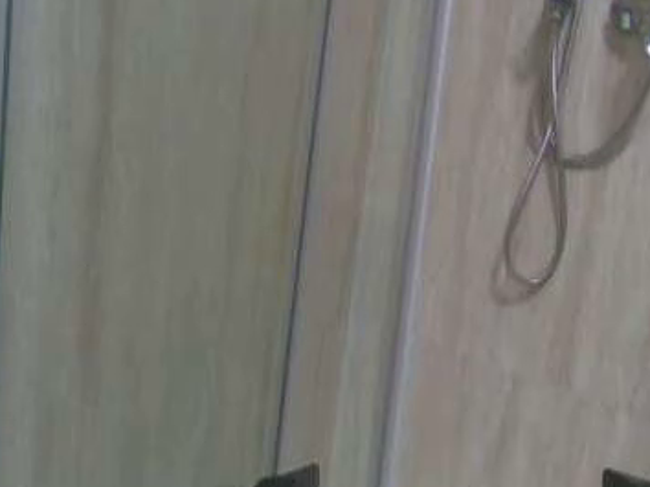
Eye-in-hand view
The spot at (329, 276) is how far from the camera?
The depth is 1.330 m.
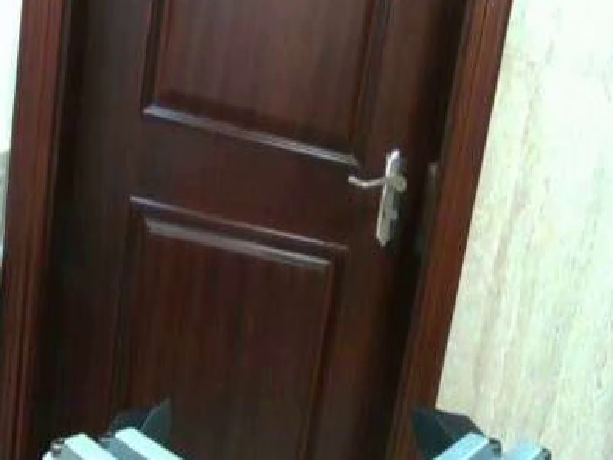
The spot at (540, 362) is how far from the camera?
The depth is 1.071 m.
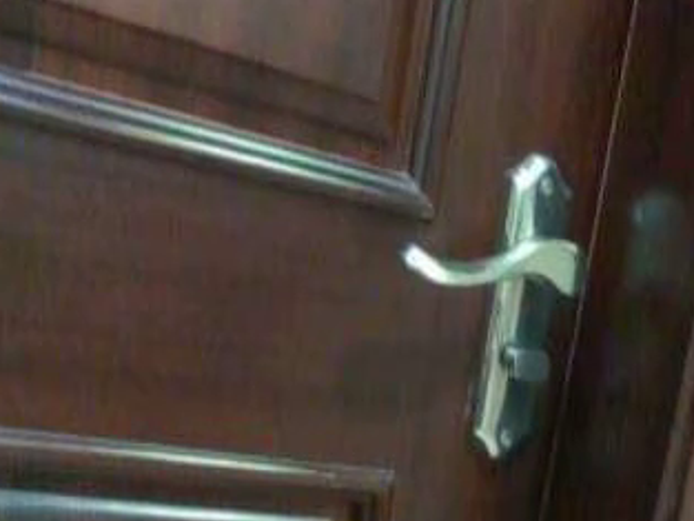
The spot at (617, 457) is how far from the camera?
The depth is 0.443 m.
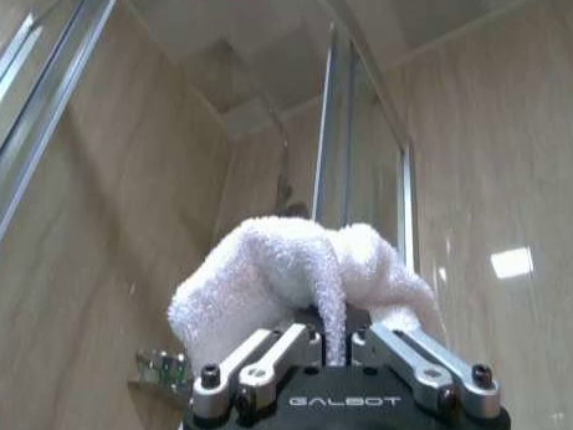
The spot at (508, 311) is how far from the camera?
The depth is 0.982 m.
